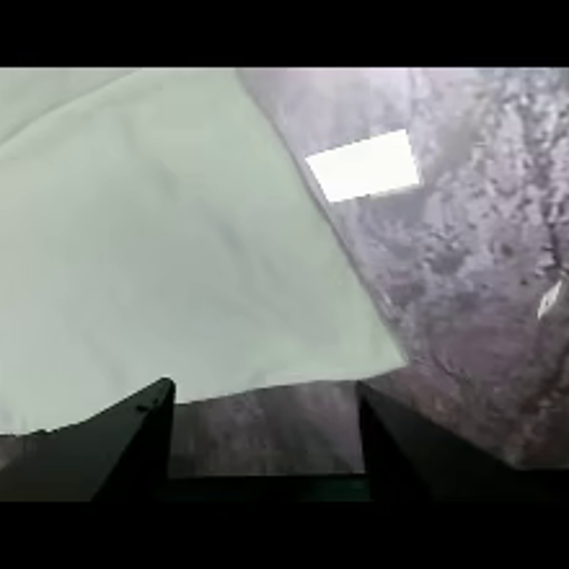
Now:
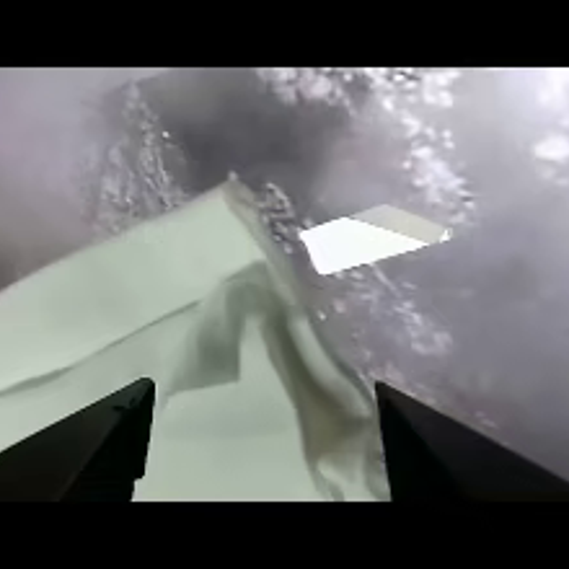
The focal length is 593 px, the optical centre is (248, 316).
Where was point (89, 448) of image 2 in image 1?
on the gripper
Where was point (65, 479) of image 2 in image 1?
on the gripper
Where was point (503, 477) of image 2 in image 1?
on the gripper
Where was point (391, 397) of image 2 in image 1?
on the gripper
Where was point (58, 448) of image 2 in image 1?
on the gripper
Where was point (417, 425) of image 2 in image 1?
on the gripper
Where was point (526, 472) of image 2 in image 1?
on the gripper
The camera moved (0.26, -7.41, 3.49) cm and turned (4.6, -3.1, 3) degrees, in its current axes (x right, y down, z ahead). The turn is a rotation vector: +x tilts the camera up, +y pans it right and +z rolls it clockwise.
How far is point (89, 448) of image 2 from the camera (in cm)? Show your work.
Same point in image 1: it moves with the camera, so can't triangulate
Depth by eye ≈ 15.5 cm
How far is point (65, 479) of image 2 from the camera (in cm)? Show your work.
Same point in image 1: it moves with the camera, so can't triangulate
Depth by eye ≈ 13.9 cm
